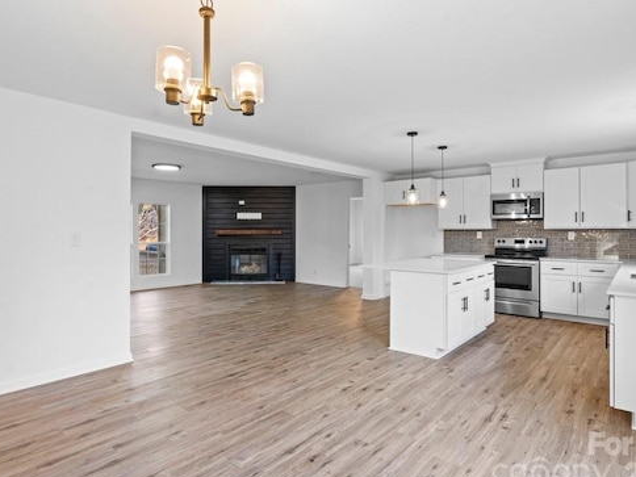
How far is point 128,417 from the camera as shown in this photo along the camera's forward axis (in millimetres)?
2826

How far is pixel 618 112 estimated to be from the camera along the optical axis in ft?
12.7

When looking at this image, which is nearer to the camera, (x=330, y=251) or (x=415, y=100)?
(x=415, y=100)

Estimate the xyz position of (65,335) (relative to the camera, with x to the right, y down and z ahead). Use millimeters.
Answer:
(-2215, 847, 3486)

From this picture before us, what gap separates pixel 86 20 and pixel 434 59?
208 centimetres

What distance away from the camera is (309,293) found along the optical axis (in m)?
8.25

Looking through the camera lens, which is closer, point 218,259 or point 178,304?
point 178,304

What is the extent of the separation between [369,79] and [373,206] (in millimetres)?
4705

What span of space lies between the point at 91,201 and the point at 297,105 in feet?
6.81

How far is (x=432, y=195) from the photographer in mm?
7142

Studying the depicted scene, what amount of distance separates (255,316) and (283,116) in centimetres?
332

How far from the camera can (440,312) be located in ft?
13.6

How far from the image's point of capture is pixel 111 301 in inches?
150

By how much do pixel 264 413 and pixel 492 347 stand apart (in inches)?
111

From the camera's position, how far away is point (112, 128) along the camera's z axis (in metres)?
3.77

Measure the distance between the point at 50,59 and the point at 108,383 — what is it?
255 centimetres

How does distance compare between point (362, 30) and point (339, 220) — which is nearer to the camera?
point (362, 30)

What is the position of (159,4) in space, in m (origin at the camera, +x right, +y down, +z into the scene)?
(-0.79, -1.17, 1.97)

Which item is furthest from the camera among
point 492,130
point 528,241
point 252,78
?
point 528,241

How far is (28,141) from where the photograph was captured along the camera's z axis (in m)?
3.25

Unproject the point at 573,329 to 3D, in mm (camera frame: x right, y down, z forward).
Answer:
(3309, 1168, 5412)

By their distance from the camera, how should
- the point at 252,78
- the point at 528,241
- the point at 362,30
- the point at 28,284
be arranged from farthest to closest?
the point at 528,241
the point at 28,284
the point at 362,30
the point at 252,78

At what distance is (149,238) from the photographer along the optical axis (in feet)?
29.6
